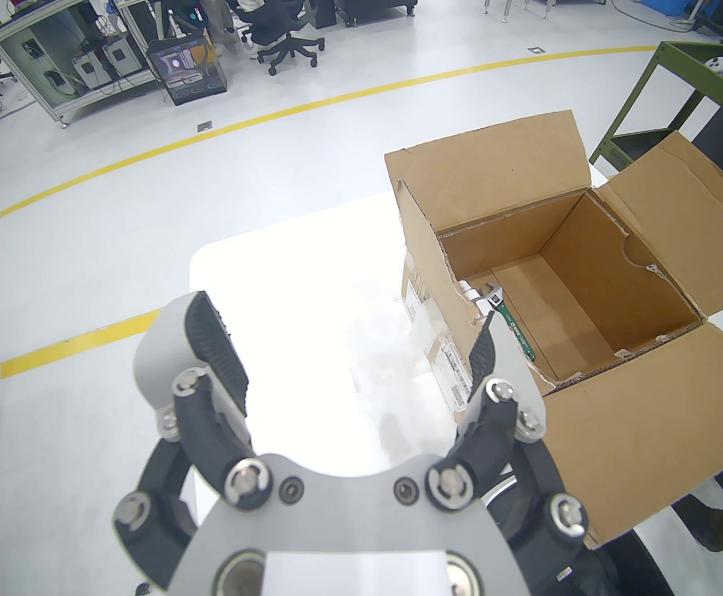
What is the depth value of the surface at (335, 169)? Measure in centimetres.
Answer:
The surface at (335, 169) sits about 162.5 cm away.
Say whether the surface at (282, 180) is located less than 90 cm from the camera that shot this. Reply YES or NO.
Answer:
NO
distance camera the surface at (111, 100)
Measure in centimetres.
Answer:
242.0 cm or so.
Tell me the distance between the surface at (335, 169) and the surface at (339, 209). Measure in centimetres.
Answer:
Close to 114.6 cm.
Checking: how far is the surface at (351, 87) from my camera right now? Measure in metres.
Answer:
Close to 2.072 m.
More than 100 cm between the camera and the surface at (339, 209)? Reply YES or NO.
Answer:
NO
